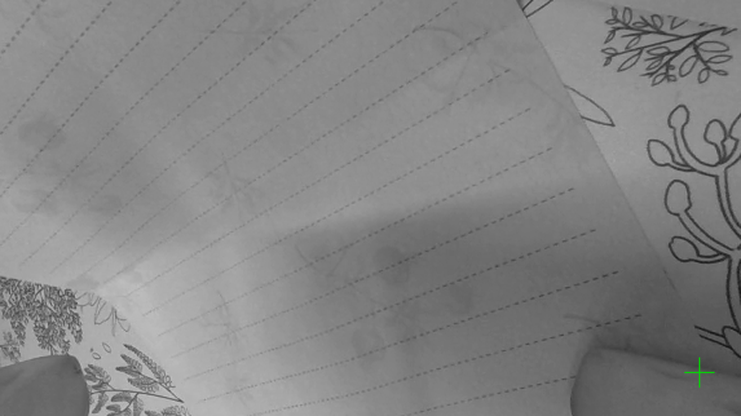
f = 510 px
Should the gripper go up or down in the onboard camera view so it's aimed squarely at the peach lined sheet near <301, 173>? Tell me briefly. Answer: Up, in the camera frame.
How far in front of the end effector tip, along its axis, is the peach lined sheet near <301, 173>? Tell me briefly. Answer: 3.9 cm forward.
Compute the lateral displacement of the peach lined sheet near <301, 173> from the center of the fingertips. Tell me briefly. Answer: Probably 0.8 cm to the left.
